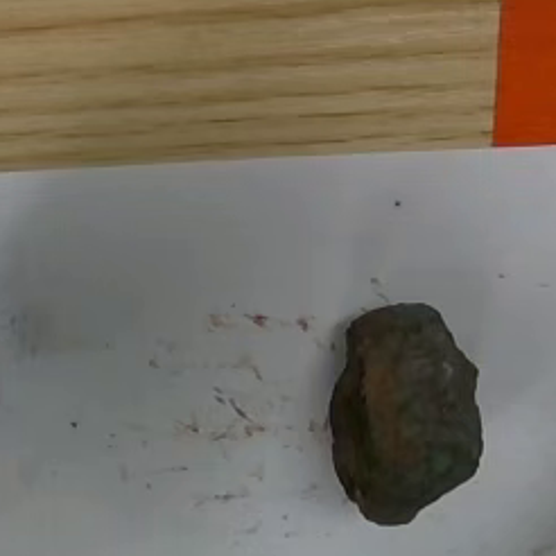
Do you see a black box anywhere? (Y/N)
N
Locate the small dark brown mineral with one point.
(407, 412)
